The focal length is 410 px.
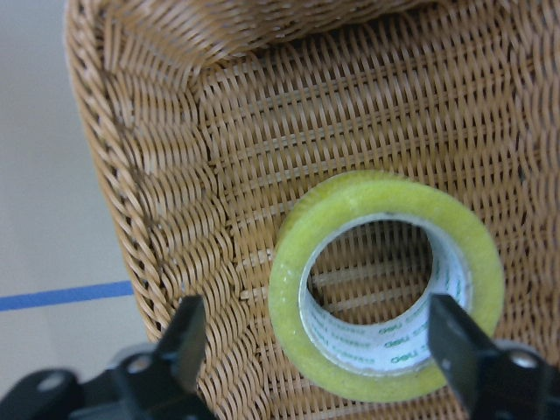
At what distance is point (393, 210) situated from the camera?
0.581ft

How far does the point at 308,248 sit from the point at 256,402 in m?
0.122

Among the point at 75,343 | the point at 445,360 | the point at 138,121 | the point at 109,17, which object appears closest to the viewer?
the point at 445,360

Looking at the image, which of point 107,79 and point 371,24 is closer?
point 107,79

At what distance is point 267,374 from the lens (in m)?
0.255

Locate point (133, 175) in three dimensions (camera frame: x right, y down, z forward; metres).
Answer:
(-0.071, -0.015, 0.189)

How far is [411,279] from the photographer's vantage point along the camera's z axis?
9.46 inches

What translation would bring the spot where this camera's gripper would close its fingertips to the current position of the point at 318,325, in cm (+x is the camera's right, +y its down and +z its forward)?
(0.5, 2.2, 5.4)

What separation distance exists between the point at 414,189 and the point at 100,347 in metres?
0.226

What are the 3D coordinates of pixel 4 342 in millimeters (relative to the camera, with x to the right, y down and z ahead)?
(-189, 90, 273)

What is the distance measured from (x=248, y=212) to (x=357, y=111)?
8.4 cm

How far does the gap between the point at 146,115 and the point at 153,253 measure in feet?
0.221

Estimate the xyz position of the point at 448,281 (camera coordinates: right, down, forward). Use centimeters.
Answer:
(8.4, 3.8, 21.3)

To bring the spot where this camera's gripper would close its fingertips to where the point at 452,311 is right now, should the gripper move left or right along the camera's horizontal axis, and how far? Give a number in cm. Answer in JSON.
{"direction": "right", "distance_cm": 4.1}

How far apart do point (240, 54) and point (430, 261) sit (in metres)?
0.159

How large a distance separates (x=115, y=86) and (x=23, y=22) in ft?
0.332

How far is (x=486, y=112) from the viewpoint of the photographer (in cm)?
21.9

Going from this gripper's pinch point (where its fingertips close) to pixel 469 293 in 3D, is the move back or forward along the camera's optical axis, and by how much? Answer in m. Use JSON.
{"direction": "forward", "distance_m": 0.030}

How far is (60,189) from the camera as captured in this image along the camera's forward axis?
0.251 m

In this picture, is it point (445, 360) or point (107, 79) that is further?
point (107, 79)

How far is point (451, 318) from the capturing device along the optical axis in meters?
0.126

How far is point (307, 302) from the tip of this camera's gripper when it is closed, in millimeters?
58

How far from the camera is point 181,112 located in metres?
0.224

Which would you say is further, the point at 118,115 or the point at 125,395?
the point at 118,115

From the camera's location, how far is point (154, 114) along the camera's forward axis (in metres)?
0.205

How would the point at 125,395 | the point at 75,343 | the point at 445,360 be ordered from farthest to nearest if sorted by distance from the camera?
the point at 75,343, the point at 445,360, the point at 125,395

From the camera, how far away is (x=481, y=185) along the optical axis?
22.4cm
